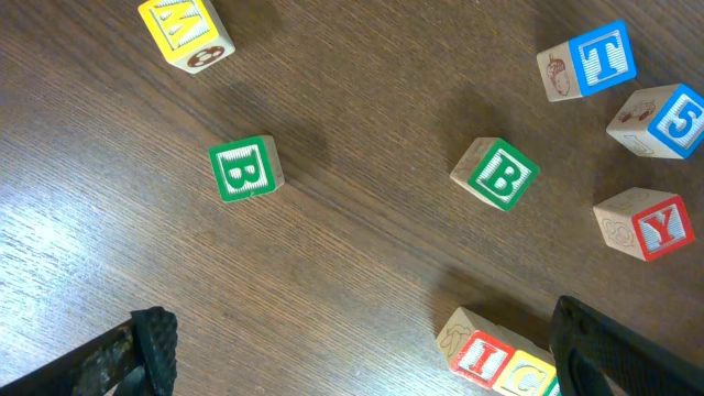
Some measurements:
Is the yellow block at x=526, y=375 positioned on the right of my jaws? Return JSON.

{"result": true}

Given the wooden cube at x=641, y=216, is the yellow block at x=526, y=375 left or right of it in the image? Return JSON.

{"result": "left"}

To reach the yellow block at x=526, y=375 in this image, which way should the wooden cube at x=641, y=216 go vertically? Return JSON.

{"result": "down"}

